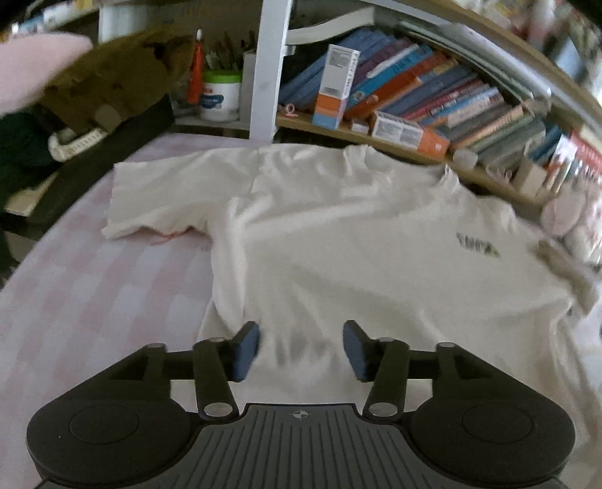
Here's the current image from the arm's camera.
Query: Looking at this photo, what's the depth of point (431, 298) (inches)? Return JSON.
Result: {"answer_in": 10.1}
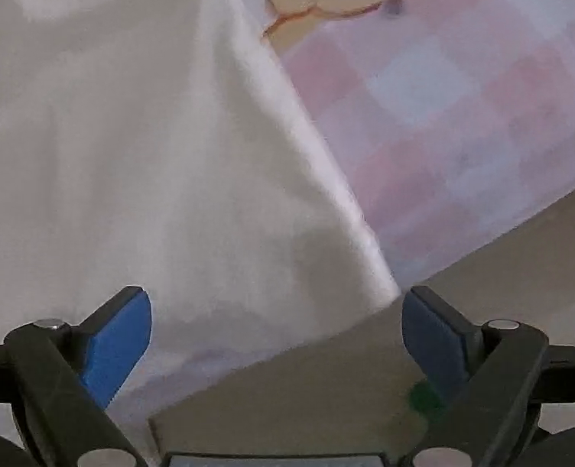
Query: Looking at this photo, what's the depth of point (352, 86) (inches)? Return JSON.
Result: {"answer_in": 7.1}
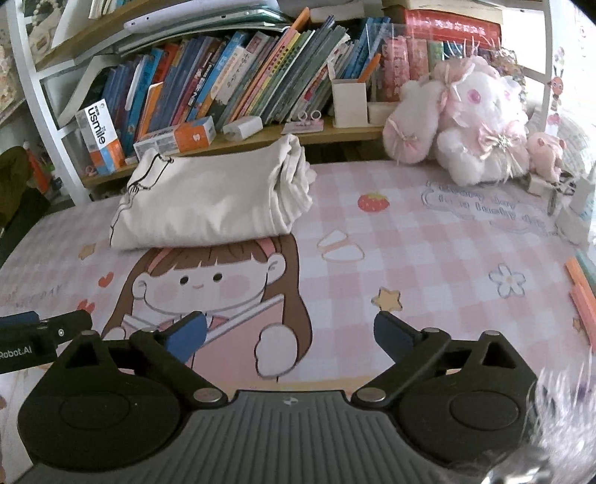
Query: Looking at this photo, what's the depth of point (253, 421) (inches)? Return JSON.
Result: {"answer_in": 1.9}
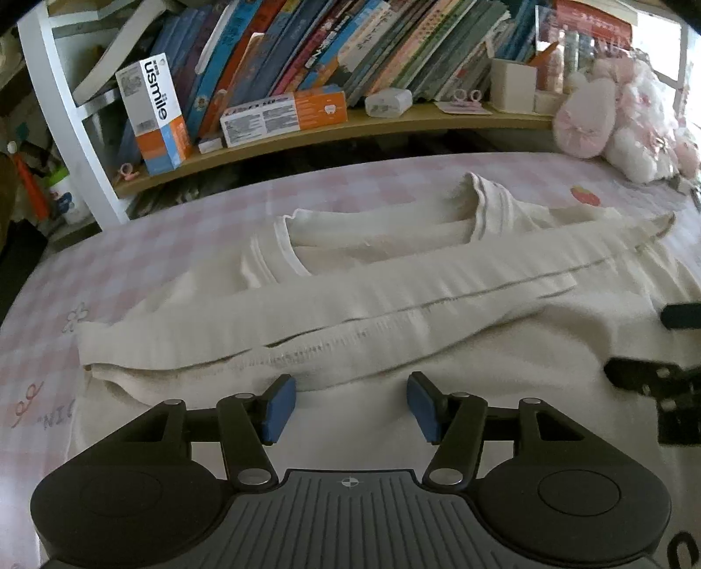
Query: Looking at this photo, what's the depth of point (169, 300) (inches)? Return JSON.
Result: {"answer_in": 8.7}
